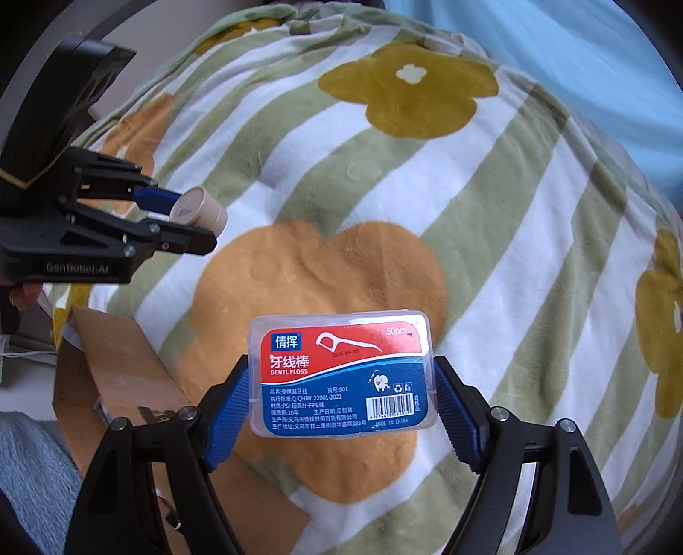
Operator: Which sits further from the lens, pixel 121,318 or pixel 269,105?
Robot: pixel 269,105
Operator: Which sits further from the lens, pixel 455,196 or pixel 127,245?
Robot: pixel 455,196
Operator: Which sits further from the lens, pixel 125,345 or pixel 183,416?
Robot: pixel 125,345
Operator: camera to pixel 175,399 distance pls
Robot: ~20.2 cm
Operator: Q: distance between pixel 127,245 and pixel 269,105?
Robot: ~30.6 cm
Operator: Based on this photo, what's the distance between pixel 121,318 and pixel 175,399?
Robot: ~13.7 cm
